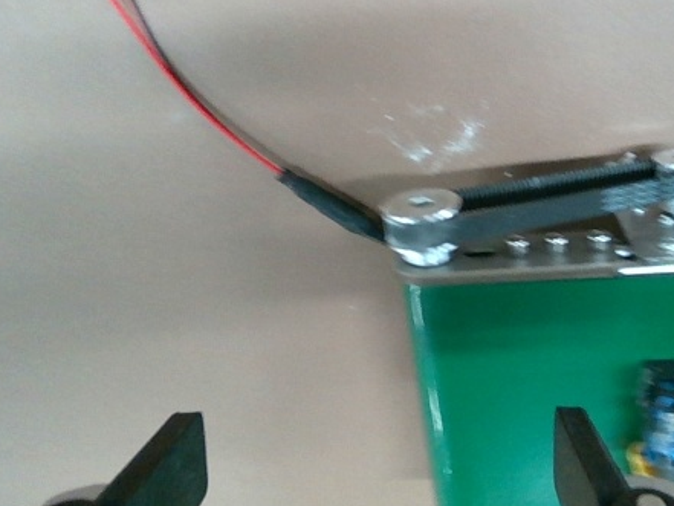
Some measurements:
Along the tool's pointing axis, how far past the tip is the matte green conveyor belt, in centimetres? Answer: 6.0 cm.
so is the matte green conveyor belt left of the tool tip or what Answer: No.
